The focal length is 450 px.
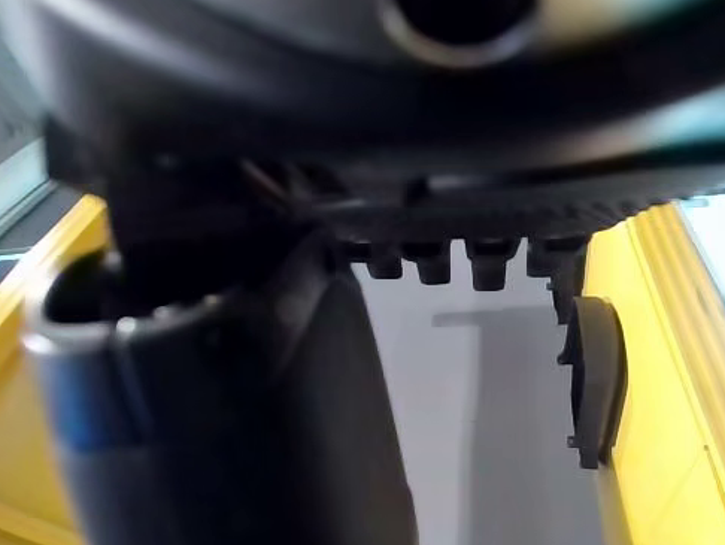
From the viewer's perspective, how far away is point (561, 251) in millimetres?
109

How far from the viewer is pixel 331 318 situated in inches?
2.58

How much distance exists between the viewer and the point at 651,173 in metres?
0.059

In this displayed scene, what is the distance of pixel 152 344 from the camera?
1.89 inches

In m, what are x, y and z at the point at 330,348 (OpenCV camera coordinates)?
(-0.004, 0.011, 0.063)

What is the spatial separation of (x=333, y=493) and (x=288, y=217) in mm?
38

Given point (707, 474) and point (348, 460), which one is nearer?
point (348, 460)

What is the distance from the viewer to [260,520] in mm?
51

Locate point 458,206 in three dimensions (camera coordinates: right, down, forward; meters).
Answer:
(0.015, -0.010, 0.071)

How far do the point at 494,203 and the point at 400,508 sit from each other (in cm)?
5.5

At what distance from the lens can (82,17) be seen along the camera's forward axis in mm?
56

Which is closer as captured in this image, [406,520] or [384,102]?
[384,102]

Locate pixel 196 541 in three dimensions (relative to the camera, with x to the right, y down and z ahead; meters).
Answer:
(-0.018, 0.030, 0.050)

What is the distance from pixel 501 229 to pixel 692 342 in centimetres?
27.4

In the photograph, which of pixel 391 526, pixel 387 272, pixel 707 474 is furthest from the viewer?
pixel 707 474

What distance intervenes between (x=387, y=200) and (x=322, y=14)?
0.026 m

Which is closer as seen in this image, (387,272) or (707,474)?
(387,272)

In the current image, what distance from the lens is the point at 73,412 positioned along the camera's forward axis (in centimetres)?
4.9

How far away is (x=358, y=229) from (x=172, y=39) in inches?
1.42

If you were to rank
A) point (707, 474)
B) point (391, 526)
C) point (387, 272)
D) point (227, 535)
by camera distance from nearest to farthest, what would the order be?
point (227, 535)
point (391, 526)
point (387, 272)
point (707, 474)

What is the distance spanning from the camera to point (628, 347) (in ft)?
1.280

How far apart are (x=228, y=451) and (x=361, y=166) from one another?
39 millimetres

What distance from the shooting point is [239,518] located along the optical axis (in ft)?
0.165
